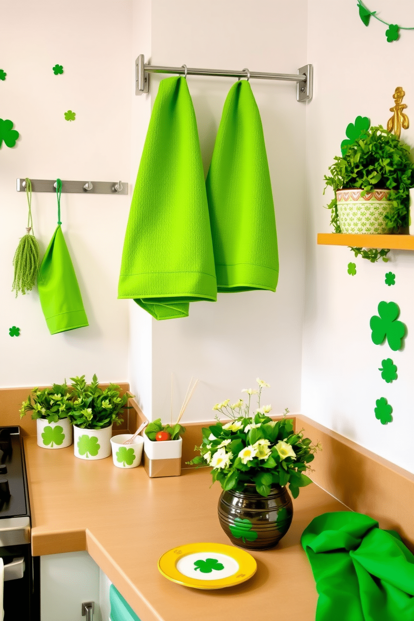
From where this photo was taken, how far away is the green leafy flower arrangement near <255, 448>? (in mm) That's 1897 mm.
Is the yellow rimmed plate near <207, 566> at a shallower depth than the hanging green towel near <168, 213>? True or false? True
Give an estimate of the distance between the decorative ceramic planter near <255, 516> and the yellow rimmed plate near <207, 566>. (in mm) Straight line: 144 mm.
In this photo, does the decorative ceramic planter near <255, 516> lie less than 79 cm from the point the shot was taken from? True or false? False
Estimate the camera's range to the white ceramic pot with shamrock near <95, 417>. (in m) Looks like 2.445 m.
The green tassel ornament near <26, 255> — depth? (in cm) Approximately 250.6 cm.
